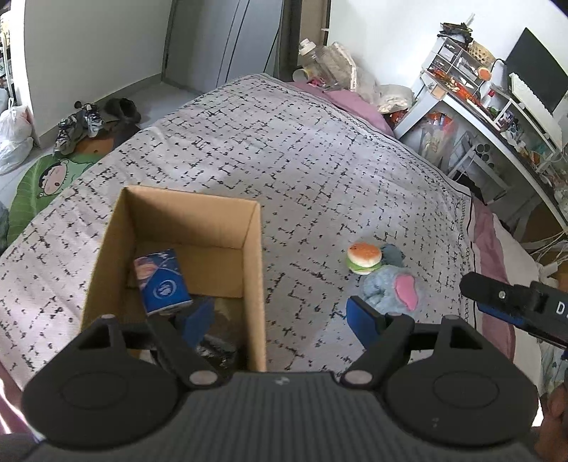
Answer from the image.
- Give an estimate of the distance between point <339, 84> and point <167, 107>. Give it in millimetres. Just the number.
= 969
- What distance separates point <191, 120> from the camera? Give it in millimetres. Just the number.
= 478
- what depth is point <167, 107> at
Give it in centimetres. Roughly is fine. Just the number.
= 126
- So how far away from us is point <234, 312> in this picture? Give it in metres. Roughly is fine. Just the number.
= 0.29
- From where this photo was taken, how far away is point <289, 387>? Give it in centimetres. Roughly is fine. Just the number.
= 6
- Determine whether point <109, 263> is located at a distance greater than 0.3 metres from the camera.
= Nope
